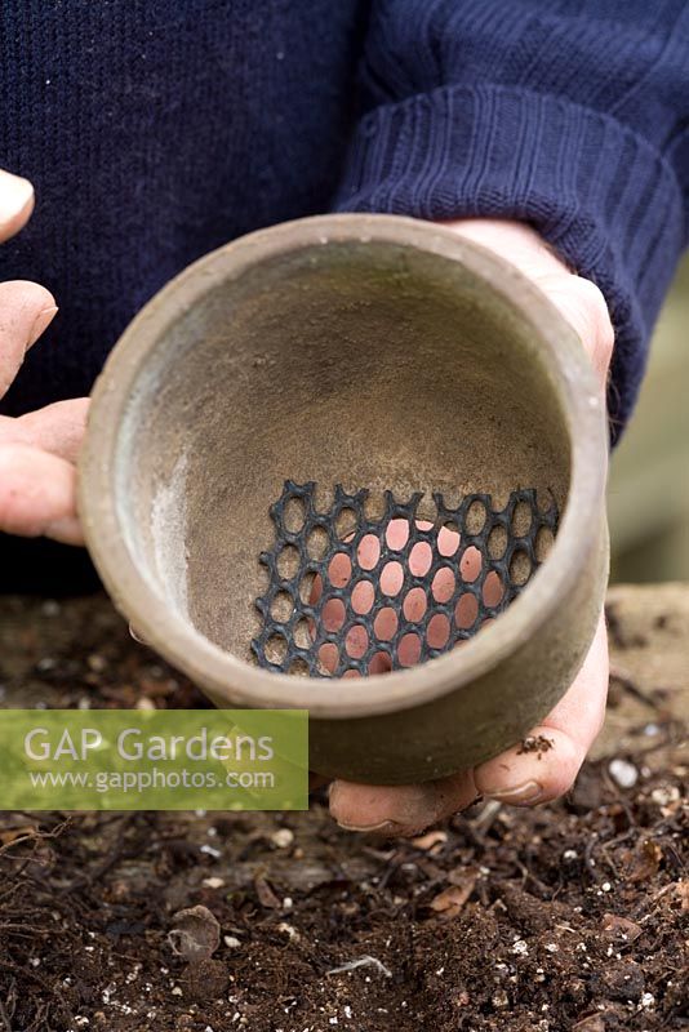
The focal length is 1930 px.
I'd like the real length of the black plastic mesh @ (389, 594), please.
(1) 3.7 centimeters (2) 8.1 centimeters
2
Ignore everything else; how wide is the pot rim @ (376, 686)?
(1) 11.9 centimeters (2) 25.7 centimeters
1
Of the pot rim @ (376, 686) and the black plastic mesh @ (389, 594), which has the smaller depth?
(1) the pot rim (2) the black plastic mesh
1
